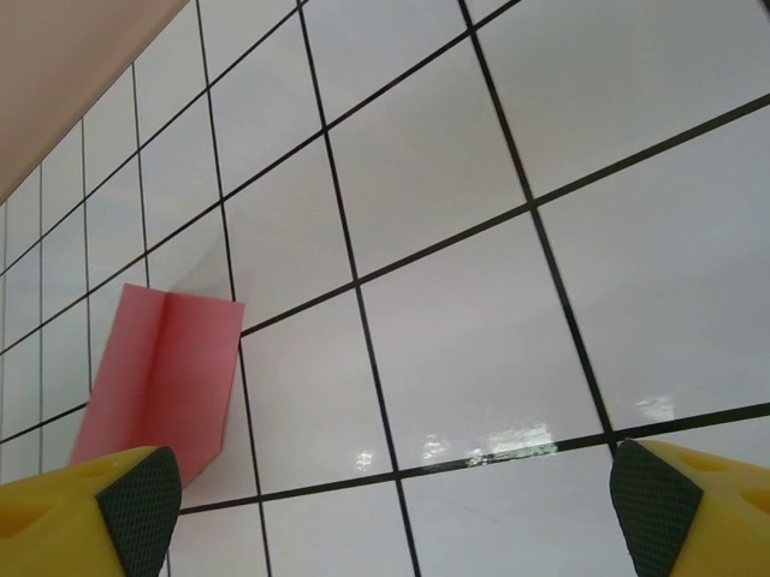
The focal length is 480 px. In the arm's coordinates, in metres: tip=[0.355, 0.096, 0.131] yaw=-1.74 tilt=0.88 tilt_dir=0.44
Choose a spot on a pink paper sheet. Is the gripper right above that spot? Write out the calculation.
Pink paper sheet: pixel (166, 369)
Going straight down, the gripper lands at: (563, 430)
Offset right in the picture: about -0.279 m
Offset up in the picture: about 0.038 m
Picture right, in the arm's axes = (cos(yaw), sin(yaw)) = (cos(-1.74), sin(-1.74)) = (-0.168, -0.986)
Picture up, in the arm's axes = (-sin(yaw), cos(yaw)) = (0.986, -0.168)
Move = offset right * picture right + offset up * picture up = -0.279 * (-0.168, -0.986) + 0.038 * (0.986, -0.168) = (0.084, 0.269) m
Goal = tip + move = (0.355, 0.096) + (0.084, 0.269) = (0.439, 0.365) m
Distance to move = sqrt(0.084^2 + 0.269^2) = 0.282 m
Lined up (within 0.02 m)? 0.282 >= 0.02, so no
